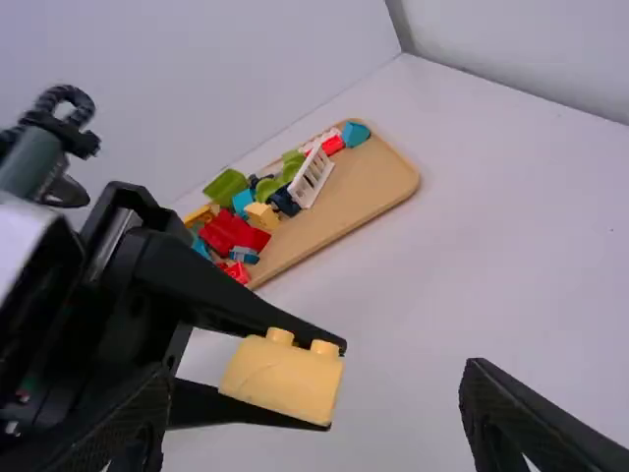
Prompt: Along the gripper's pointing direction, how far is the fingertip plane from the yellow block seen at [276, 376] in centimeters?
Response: 1.8 cm

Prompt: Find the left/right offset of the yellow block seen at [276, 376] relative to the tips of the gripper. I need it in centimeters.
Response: 1.3 cm left

